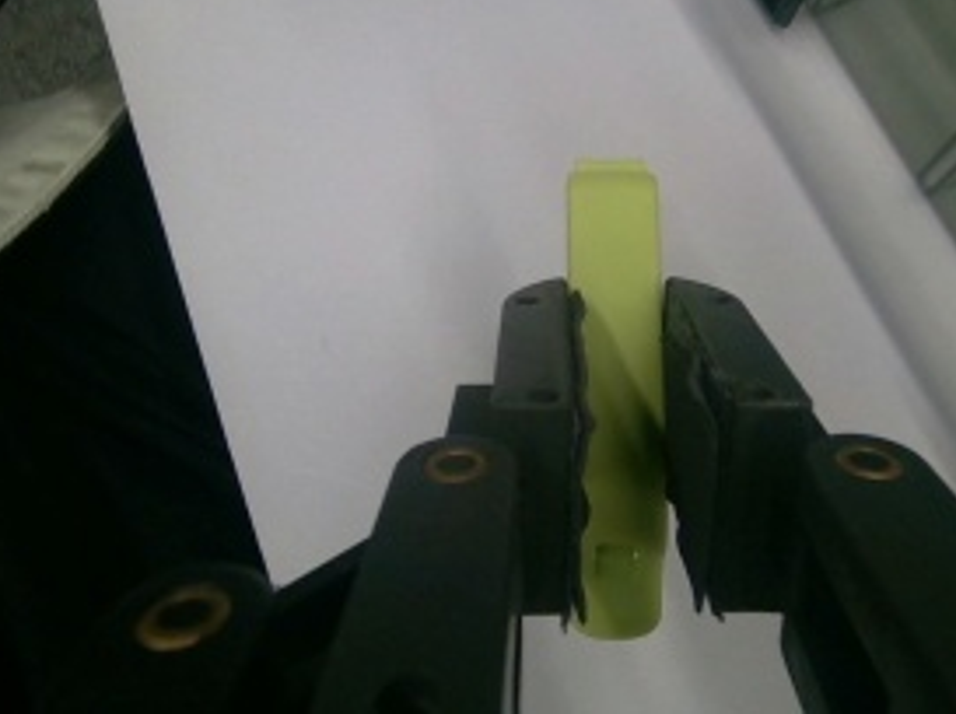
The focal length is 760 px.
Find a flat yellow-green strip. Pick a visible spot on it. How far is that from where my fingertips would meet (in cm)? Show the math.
Where the fingertips would meet: pixel (608, 338), depth ≈ 11.2 cm
Flat yellow-green strip: pixel (614, 334), depth ≈ 9.0 cm
Forward = object depth - fingertip depth = 9.0 - 11.2 = -2.2 cm
Right of the fingertips ≈ -0.1 cm
Down from the fingertips ≈ -0.2 cm
Total distance = √(forward² + right² + down²) = √((-2.2)² + (-0.1)² + (-0.2)²) = 2.2 cm
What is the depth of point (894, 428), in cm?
14.6
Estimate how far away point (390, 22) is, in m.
0.178
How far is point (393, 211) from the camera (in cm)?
16.5
